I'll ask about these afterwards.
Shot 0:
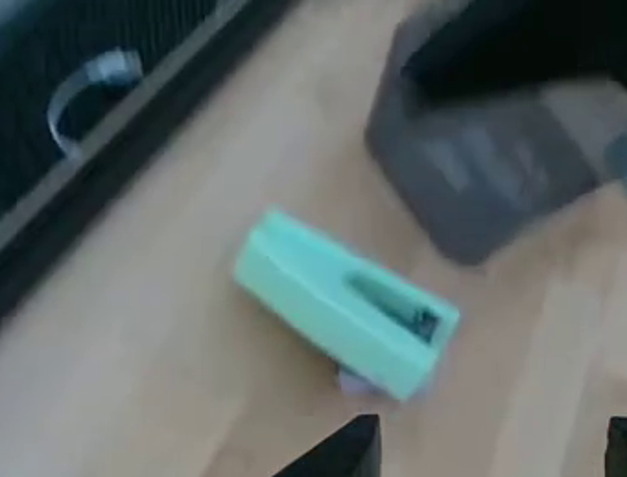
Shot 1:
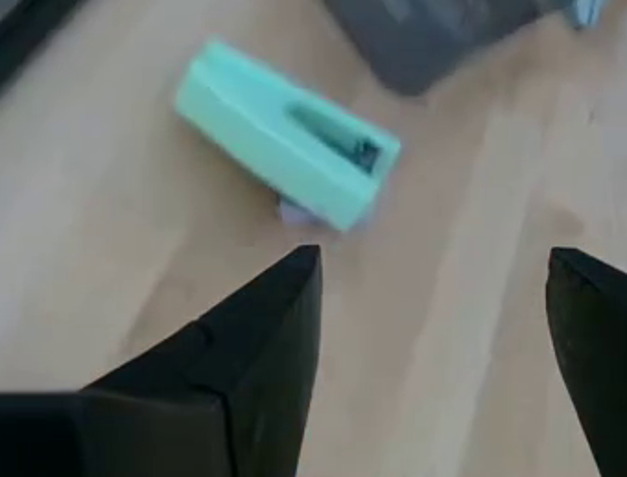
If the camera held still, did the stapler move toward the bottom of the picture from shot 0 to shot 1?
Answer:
no
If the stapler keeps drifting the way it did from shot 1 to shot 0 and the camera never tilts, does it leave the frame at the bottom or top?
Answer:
bottom
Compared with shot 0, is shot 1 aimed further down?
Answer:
yes
